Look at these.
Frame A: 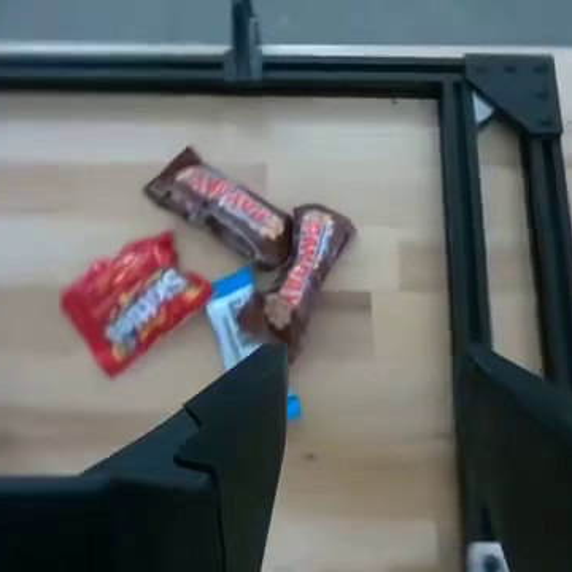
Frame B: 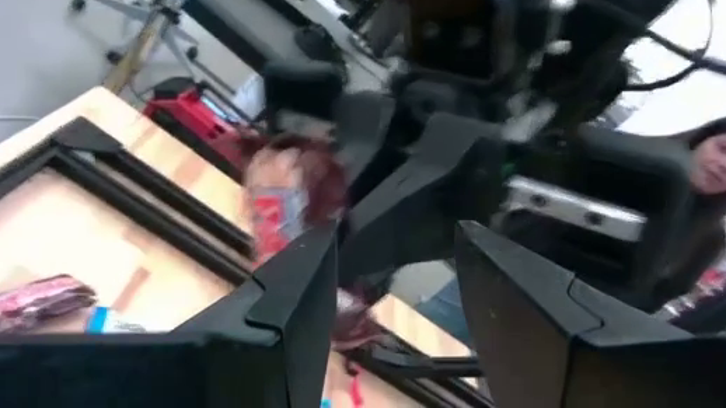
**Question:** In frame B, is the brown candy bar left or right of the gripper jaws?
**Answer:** left

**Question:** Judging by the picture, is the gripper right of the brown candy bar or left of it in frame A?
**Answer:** right

